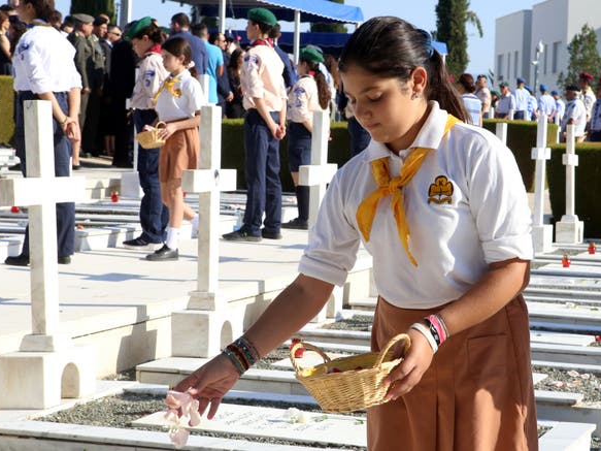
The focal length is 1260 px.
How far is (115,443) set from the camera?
5.05m

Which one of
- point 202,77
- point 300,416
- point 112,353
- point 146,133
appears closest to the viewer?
point 300,416

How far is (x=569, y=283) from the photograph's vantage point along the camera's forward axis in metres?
10.9

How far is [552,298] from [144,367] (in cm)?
442

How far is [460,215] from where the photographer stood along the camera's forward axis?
9.57ft

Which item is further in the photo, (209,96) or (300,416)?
(209,96)

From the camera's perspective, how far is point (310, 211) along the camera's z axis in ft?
26.8

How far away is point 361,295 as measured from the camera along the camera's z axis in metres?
9.61

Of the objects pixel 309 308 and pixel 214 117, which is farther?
pixel 214 117

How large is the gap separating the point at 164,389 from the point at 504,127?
6285mm

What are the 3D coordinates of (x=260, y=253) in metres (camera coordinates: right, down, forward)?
(-0.32, 0.22, 10.08)

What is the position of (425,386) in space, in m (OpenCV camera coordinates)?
(0.30, 0.38, 2.99)

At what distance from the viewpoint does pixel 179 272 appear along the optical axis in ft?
28.7

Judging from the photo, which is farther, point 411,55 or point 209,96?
point 209,96

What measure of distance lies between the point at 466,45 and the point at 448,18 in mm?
1852

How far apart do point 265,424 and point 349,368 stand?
106 inches

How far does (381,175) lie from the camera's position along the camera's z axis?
3.02m

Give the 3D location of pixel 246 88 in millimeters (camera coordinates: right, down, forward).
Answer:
(-443, -1133, 10418)

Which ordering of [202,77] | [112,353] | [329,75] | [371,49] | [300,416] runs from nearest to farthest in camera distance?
[371,49], [300,416], [112,353], [202,77], [329,75]

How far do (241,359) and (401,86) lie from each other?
746 millimetres

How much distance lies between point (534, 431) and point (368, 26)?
1.06 meters

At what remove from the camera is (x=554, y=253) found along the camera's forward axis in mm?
13806

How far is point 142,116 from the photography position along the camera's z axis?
10.3 meters
